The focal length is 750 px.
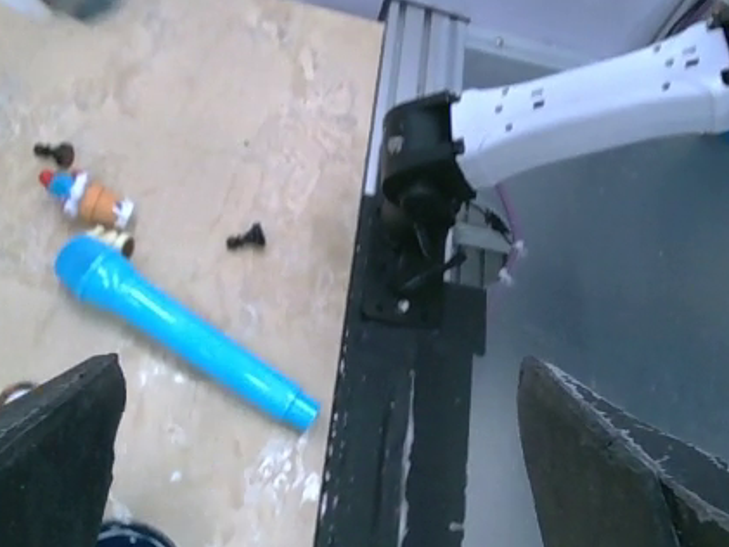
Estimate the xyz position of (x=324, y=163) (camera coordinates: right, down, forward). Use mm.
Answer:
(-39, -106, 714)

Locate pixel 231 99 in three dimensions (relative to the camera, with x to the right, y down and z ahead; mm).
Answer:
(-131, -171, 725)

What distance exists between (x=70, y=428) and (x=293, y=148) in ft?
2.022

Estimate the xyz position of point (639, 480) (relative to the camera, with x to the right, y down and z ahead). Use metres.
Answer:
(0.032, 0.024, 0.086)

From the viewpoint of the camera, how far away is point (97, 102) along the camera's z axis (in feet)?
2.255

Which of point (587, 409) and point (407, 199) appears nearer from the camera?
point (587, 409)

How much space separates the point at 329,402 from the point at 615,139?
0.298 meters

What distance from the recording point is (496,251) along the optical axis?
2.283 feet

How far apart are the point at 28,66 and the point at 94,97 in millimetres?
70

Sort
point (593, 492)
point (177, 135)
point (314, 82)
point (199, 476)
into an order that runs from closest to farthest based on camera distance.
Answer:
point (593, 492) → point (199, 476) → point (177, 135) → point (314, 82)

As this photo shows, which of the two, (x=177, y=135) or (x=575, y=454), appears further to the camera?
(x=177, y=135)

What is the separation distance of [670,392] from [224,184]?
0.447 m

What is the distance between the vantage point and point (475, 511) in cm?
58.4

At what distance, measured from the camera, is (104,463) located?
0.134 metres

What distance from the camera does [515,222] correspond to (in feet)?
2.334

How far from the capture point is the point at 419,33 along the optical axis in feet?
2.682

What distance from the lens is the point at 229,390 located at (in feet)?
1.936

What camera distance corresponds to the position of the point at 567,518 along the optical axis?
0.375ft

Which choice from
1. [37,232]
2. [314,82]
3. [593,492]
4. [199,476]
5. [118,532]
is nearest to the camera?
[593,492]

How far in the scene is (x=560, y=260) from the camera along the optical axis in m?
0.716

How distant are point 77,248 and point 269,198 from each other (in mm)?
181

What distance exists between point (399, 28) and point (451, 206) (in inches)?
12.32

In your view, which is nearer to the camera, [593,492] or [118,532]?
[593,492]
